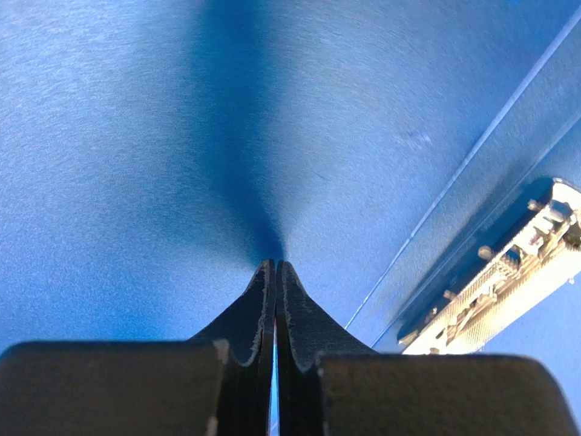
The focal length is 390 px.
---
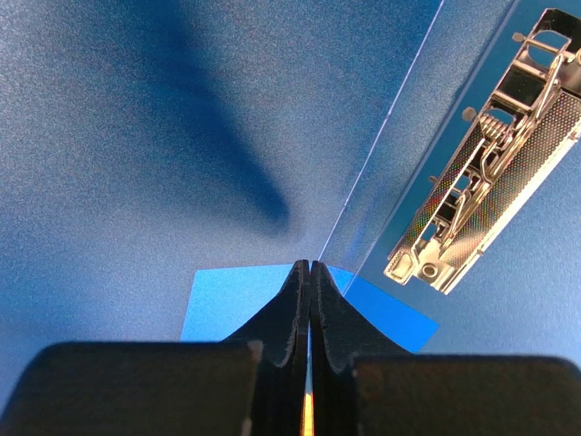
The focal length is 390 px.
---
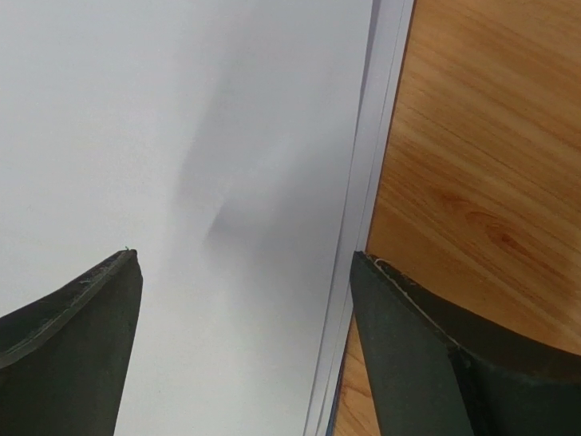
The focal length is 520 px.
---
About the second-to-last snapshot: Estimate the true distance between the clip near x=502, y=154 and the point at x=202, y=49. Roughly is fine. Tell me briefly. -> Somewhere around 10cm.
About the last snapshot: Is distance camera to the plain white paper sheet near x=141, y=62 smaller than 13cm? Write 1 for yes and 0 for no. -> 0
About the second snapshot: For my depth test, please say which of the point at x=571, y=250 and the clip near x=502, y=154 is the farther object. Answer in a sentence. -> My answer is the point at x=571, y=250.
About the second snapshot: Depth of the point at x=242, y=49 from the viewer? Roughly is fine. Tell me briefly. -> Depth: 10cm.
